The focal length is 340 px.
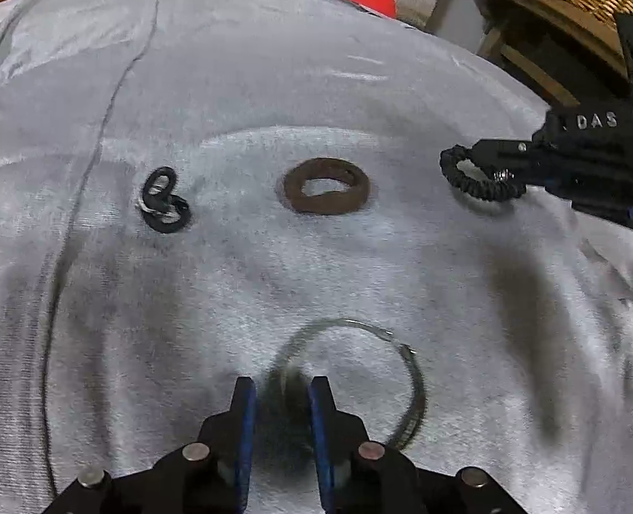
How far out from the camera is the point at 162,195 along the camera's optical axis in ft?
0.555

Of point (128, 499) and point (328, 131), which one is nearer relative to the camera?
point (128, 499)

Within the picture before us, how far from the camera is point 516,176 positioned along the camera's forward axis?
0.580 ft

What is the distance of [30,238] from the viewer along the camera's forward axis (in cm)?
13.4

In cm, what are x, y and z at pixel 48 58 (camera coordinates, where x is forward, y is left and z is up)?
(28.3, 33.0, 27.9)

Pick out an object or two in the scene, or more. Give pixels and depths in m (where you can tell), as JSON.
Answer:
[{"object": "brown ring", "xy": [326, 191]}, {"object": "bracelet", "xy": [472, 182]}, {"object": "grey cloth", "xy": [222, 85], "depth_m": 0.253}, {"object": "thin silver bangle", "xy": [409, 379]}]

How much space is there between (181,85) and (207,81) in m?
0.022

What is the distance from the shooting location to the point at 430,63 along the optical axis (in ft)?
1.303

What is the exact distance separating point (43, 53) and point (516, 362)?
58.3 centimetres

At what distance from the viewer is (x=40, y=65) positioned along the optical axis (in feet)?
0.885

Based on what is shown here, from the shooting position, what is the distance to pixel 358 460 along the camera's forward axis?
0.071 metres

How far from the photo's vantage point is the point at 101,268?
13.7 centimetres

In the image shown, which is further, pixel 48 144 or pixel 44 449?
pixel 48 144

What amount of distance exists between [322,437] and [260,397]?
0.144 ft

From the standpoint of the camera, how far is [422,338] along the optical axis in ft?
0.490

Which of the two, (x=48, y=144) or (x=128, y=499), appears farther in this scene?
(x=48, y=144)

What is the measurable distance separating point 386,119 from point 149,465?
0.894 feet

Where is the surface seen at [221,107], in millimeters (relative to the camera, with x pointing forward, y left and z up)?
(231, 67, 114)
